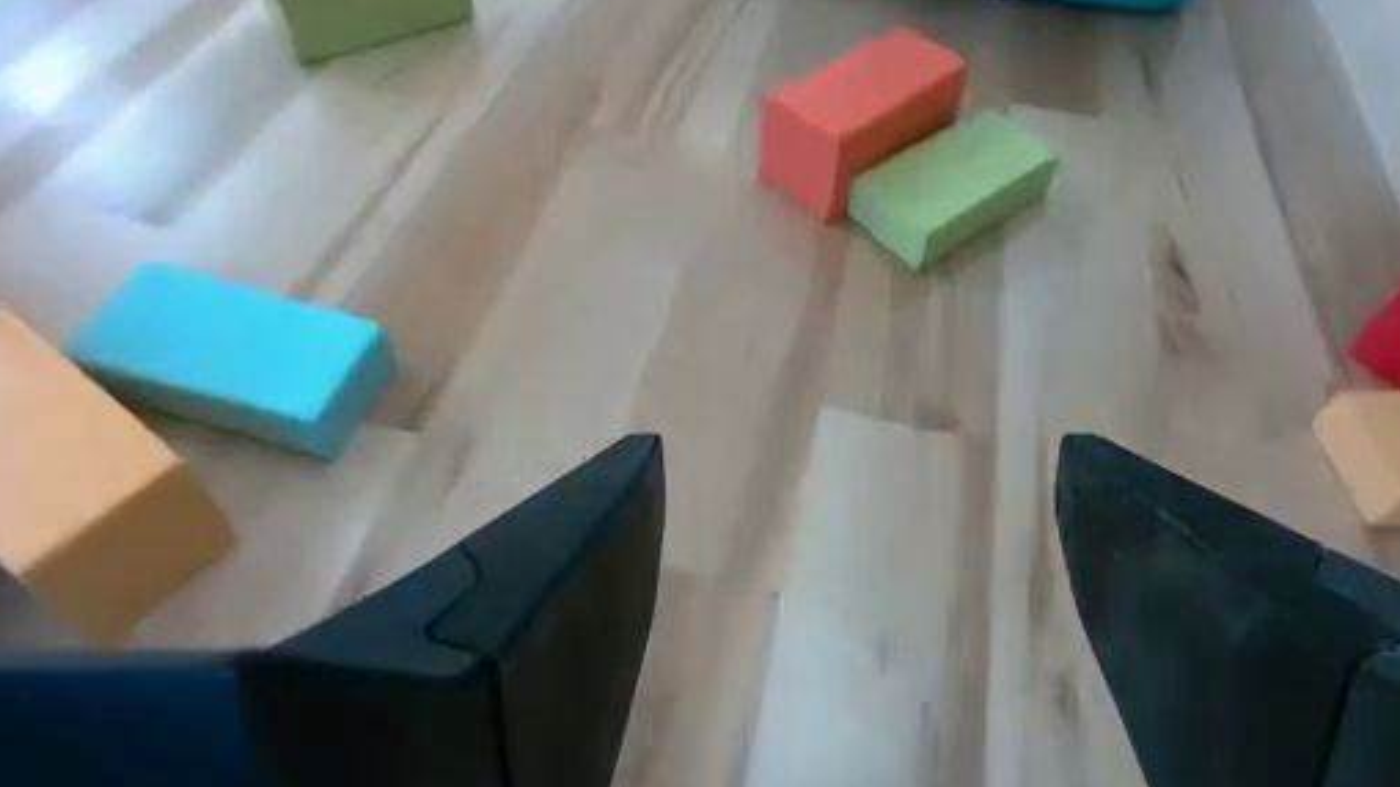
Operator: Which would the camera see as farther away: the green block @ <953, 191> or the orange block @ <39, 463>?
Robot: I'd go with the green block.
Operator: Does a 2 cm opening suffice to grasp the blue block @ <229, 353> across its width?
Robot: No
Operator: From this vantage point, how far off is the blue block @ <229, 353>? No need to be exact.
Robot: About 19 cm.
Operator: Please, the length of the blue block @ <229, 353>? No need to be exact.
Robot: It measures roughly 6 cm.
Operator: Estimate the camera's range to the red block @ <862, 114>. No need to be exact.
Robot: Estimated at 25 cm.
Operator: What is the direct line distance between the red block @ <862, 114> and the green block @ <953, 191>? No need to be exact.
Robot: Roughly 3 cm in a straight line.
